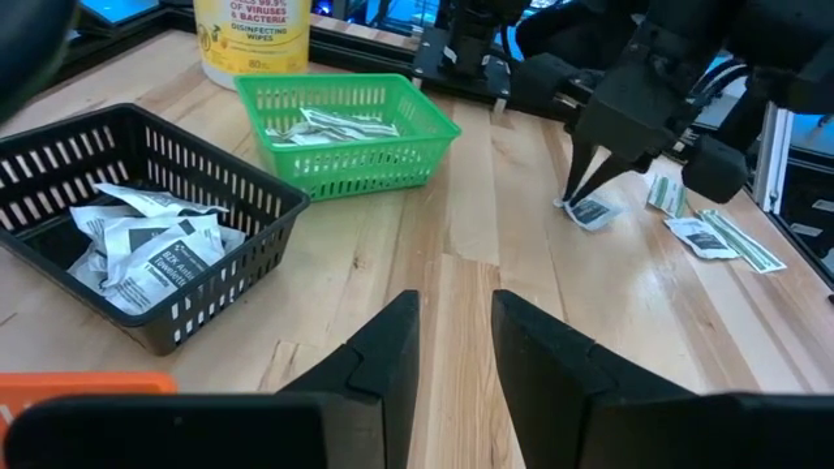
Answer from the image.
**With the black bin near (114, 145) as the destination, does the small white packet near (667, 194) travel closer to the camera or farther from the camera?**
closer

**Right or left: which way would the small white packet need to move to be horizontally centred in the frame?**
left

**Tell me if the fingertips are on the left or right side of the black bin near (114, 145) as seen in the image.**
right

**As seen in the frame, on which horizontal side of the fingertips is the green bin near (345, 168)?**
left

